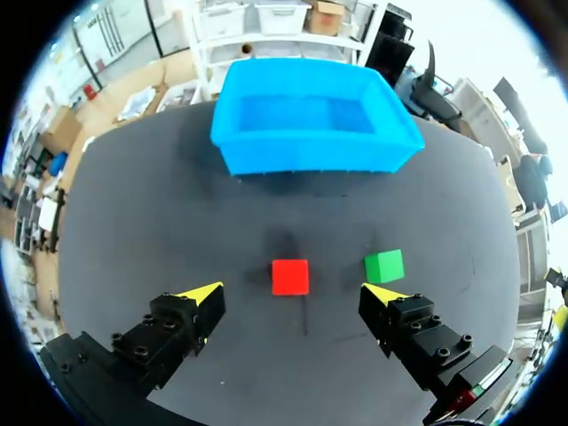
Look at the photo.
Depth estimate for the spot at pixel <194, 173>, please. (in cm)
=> 20.5 cm
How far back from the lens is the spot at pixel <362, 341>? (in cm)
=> 16.2 cm
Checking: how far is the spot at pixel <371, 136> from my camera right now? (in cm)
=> 15.8 cm
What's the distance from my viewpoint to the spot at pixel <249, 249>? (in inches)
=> 7.3 in
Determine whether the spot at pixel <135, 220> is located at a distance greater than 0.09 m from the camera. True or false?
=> true
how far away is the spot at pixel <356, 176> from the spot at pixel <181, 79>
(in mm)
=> 1653 mm
